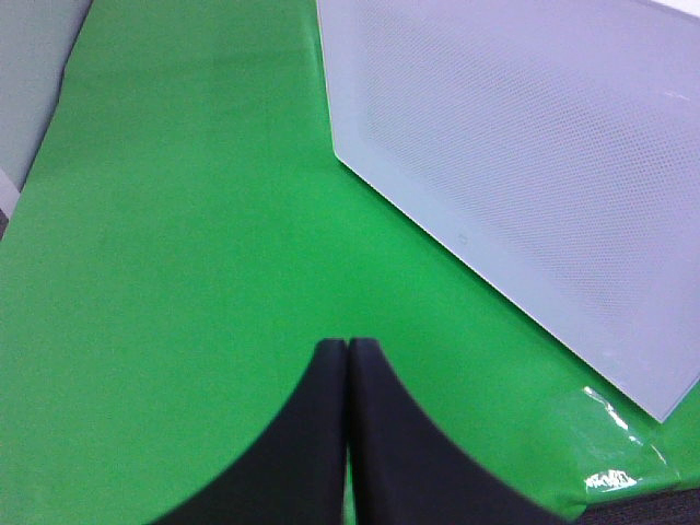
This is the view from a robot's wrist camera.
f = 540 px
So how far away from us is the door near [526, 164] in this picture?
~0.318 meters
Estimate depth: point [634, 295].
~0.303 meters
Quick check: how far is point [545, 316] from the door near [526, 164]?
~0.125 meters
How far back from the lens is point [363, 193]?
~0.516 meters
How far does the camera sit from point [545, 316]?
~0.386 meters
Point [201, 105] or point [405, 282], which one's closer?
point [405, 282]
Determine the distance from point [405, 282] to point [634, 295].
~0.179 meters
